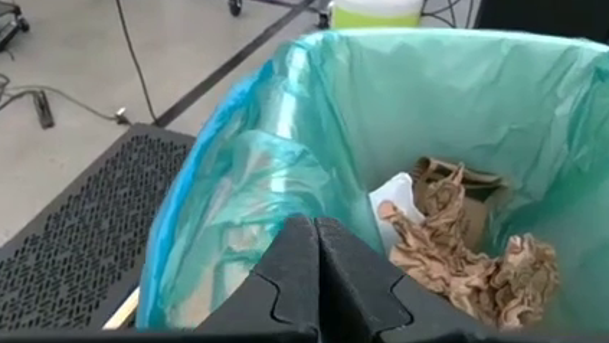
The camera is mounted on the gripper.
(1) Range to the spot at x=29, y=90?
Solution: 213.7 cm
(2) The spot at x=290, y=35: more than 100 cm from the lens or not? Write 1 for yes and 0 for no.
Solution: 1
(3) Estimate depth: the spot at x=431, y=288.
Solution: 24.8 cm
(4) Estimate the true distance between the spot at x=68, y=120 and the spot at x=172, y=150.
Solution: 130.0 cm
